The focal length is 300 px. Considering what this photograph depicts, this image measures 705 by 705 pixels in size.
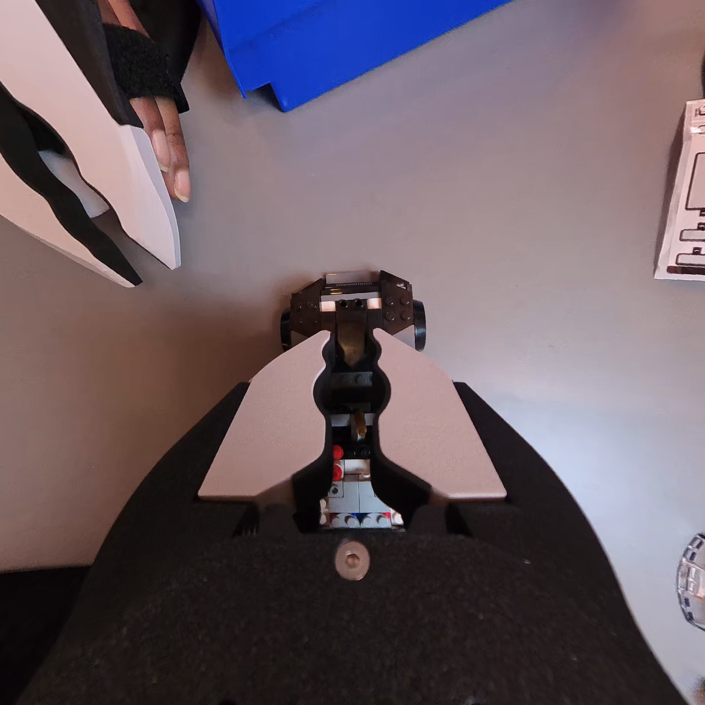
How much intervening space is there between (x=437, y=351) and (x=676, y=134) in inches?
7.39

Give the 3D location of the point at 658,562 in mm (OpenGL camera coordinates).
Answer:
(169, -116, -164)

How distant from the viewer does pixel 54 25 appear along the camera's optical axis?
0.094 m

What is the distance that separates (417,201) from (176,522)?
0.192 meters

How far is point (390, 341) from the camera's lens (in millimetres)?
116

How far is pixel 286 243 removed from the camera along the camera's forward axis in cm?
18.6

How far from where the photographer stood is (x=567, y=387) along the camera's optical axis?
17.1 centimetres

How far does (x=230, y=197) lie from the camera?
0.190 m

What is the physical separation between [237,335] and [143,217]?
78mm

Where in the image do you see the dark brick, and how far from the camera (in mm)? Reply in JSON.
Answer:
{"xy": [350, 339], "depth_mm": 146}

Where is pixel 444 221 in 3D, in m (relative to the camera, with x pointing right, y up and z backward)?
(0.056, 0.080, -0.180)

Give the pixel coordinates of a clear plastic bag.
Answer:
(692,584)

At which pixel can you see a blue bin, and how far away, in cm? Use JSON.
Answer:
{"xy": [343, 45], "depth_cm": 16.1}

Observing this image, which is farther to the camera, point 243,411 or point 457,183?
point 457,183

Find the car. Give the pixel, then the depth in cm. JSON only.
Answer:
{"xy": [396, 305], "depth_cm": 15.5}

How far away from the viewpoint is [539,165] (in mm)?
178

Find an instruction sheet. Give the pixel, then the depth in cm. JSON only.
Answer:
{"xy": [683, 198], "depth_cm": 16.6}

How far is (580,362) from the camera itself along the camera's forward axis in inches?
6.75

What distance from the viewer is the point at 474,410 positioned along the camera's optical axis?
0.277 ft

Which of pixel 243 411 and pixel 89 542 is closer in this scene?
pixel 243 411

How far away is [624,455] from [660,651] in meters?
0.106

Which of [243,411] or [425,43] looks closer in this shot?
[243,411]
